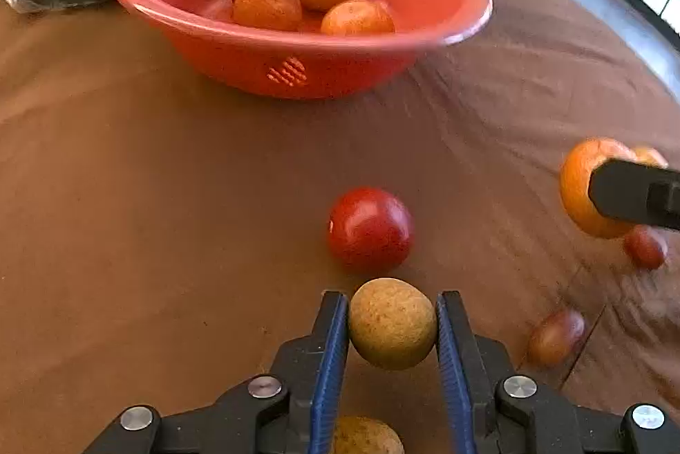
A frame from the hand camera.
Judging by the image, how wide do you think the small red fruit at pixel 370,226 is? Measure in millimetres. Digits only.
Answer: 29
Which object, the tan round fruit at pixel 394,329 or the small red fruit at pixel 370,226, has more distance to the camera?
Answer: small red fruit
